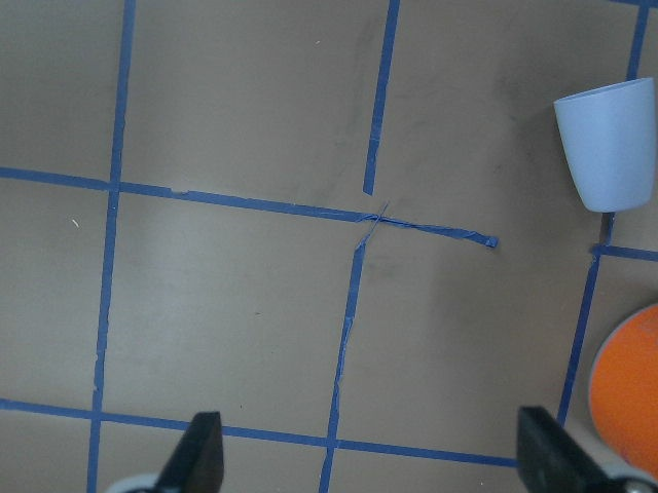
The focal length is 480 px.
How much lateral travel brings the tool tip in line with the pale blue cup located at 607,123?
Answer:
right 21.9 centimeters
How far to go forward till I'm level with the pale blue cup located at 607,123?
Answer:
26.0 centimeters
